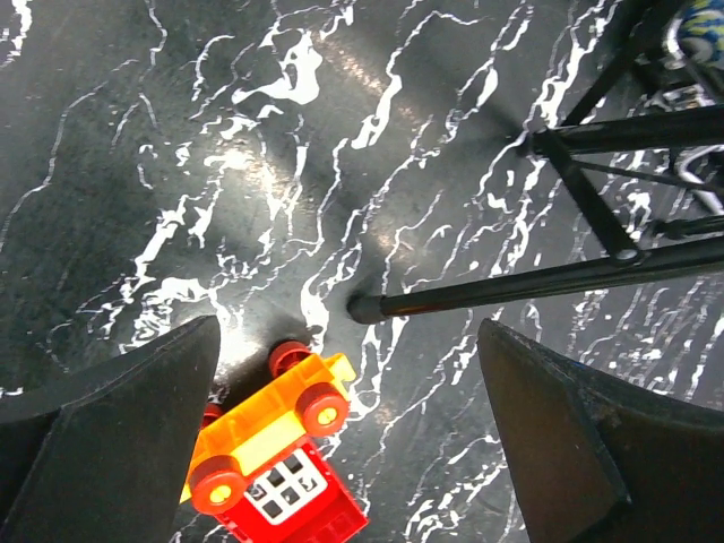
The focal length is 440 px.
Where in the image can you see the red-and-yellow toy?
(278, 465)

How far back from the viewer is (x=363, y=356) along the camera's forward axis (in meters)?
0.302

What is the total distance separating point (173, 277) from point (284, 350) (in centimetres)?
7.6

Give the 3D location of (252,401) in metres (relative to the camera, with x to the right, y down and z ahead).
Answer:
(-0.058, 0.072, 0.255)

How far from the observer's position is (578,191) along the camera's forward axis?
0.694ft

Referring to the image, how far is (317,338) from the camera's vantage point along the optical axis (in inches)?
11.29

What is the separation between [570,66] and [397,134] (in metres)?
0.150

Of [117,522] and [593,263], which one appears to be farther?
[593,263]

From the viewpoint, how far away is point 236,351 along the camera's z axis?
0.269 metres

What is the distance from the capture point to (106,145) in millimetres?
224

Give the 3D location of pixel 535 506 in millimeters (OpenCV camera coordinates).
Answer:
(43, 55, 104)

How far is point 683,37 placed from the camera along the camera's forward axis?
0.308 metres

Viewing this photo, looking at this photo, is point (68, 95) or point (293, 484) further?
point (293, 484)

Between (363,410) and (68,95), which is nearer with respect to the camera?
(68,95)

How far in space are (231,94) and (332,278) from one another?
0.121 m

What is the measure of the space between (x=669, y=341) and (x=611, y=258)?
1.060 ft

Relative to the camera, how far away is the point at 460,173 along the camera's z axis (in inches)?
11.90

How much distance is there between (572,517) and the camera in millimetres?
87
